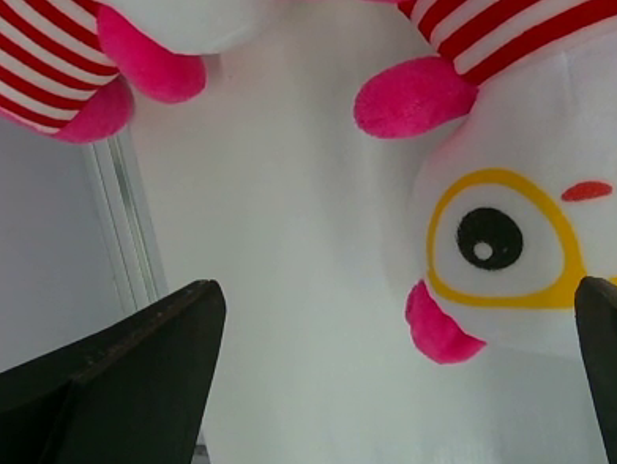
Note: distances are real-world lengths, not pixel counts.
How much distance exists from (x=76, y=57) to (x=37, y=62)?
0.015 metres

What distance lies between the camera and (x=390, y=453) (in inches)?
12.66

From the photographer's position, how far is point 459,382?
0.292m

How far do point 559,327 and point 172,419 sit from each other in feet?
0.391

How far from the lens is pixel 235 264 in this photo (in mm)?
325

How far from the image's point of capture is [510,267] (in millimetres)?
181

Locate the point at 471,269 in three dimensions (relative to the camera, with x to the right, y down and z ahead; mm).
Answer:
(51, 12, 190)

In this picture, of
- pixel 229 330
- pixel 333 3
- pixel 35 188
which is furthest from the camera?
pixel 35 188

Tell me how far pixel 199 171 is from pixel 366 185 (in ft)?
0.291

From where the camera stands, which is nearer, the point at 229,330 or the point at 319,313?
the point at 319,313

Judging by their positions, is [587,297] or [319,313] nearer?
[587,297]

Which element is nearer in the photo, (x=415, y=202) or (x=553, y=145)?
(x=553, y=145)

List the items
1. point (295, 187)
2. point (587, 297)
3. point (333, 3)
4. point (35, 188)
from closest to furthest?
point (587, 297)
point (333, 3)
point (295, 187)
point (35, 188)

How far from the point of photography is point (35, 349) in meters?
0.368

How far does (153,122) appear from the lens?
0.319m

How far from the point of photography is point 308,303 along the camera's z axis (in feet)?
1.030

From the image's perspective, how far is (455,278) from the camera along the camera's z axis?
0.197m

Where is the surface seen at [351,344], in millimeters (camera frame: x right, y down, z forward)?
(22, 57, 311)

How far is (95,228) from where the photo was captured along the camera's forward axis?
0.402 m

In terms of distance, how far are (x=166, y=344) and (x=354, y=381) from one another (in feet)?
0.689

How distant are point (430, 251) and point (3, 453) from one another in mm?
149

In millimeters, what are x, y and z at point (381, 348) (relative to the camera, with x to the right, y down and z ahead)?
(36, 57, 304)

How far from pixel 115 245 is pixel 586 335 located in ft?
1.051
